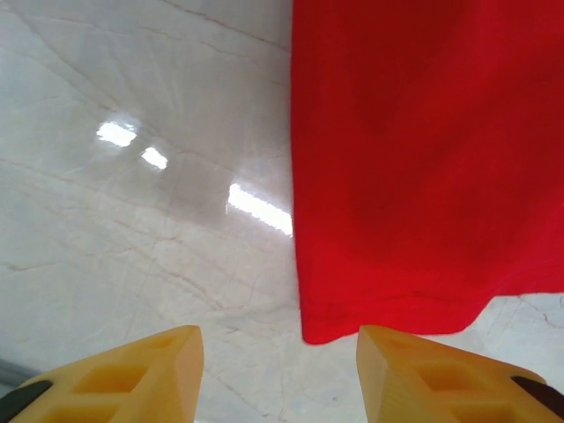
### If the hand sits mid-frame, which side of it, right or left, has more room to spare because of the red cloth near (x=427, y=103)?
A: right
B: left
B

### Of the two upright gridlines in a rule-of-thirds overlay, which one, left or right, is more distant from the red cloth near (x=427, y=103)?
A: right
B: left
B

